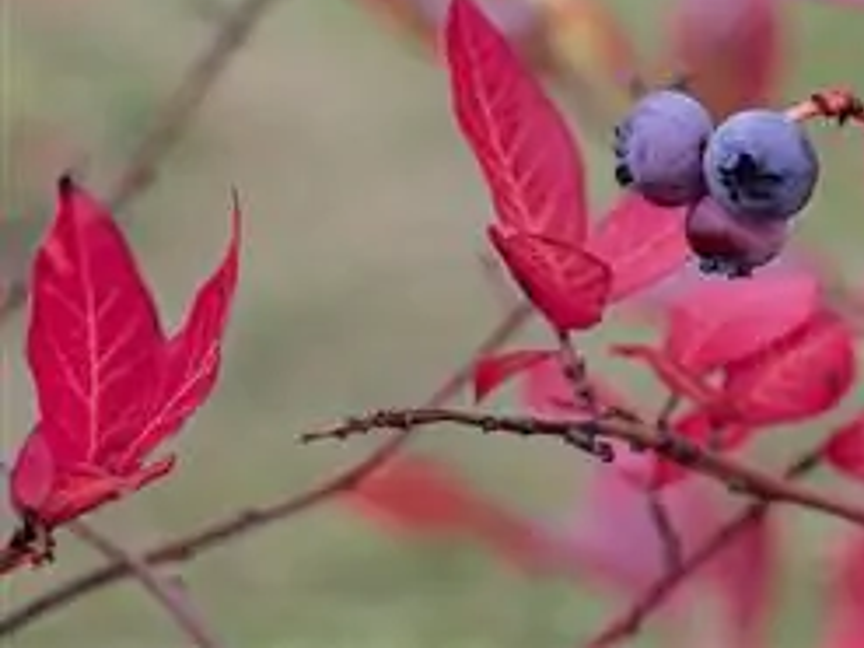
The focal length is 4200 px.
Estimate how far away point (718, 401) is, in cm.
49.8
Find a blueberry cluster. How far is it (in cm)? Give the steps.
Pixel: (718, 176)
Opposite edges: (624, 120), (792, 218)
Apparent span = √((792 - 624)² + (218 - 120)²) = 194 px
Real span ≈ 2.0 cm
Distance = focal length · real span / apparent span = 4200 · 2.0 / 194 = 43.3 cm
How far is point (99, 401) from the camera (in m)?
0.44
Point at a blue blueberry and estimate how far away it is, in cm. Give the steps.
Pixel: (662, 148)
Opposite edges: (659, 204), (666, 89)
Apparent span = √((666 - 659)² + (204 - 89)²) = 115 px
Real span ≈ 1.2 cm
Distance = focal length · real span / apparent span = 4200 · 1.2 / 115 = 43.8 cm
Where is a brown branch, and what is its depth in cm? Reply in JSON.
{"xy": [739, 481], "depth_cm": 48.0}
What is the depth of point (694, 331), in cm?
49.8
